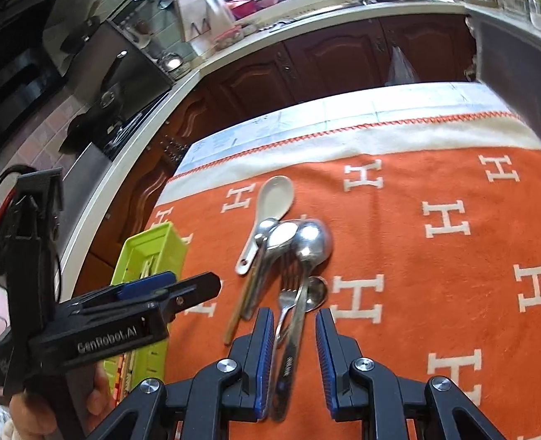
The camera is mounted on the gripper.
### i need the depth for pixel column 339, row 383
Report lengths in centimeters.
6.6 cm

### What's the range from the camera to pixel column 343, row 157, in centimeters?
31.6 cm

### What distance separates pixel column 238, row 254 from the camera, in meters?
0.299 m

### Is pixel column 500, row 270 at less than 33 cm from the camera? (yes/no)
yes

